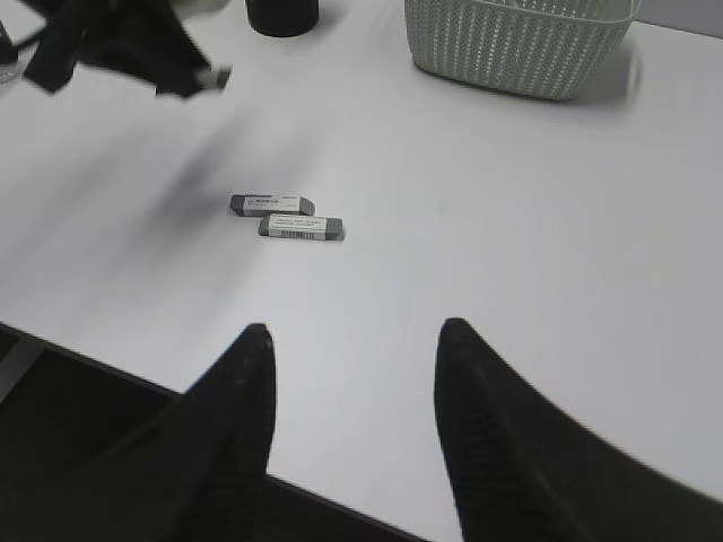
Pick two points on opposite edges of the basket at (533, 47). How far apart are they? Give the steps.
True size ≈ 17.4 cm
Opposite edges: (411, 50), (612, 50)
Size in pixels = 612 − 411 = 201 px
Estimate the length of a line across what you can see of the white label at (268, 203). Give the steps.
True size ≈ 4.3 cm
Opposite edges: (244, 203), (299, 204)
Size in pixels = √((299 − 244)² + (204 − 203)²) = 55 px
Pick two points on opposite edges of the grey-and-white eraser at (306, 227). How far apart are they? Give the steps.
True size ≈ 6.3 cm
Opposite edges: (260, 225), (342, 230)
Size in pixels = √((342 − 260)² + (230 − 225)²) = 82 px
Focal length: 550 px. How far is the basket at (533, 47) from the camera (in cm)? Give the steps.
Depth = focal length × true size ÷ size in pixels = 550 × 17.4 ÷ 201 = 47.6 cm
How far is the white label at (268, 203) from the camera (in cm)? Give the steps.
Depth = focal length × true size ÷ size in pixels = 550 × 4.3 ÷ 55 = 43.0 cm
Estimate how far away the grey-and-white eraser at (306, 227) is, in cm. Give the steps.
Depth = focal length × true size ÷ size in pixels = 550 × 6.3 ÷ 82 = 42.3 cm
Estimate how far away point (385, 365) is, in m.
0.36
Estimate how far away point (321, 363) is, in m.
0.36
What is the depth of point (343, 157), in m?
0.47
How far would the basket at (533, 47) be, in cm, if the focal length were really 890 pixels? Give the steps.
Depth = focal length × true size ÷ size in pixels = 890 × 17.4 ÷ 201 = 77.0 cm
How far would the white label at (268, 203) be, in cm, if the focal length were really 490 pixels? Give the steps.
Depth = focal length × true size ÷ size in pixels = 490 × 4.3 ÷ 55 = 38.3 cm
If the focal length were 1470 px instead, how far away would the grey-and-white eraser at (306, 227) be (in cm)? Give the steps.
Depth = focal length × true size ÷ size in pixels = 1470 × 6.3 ÷ 82 = 112.9 cm
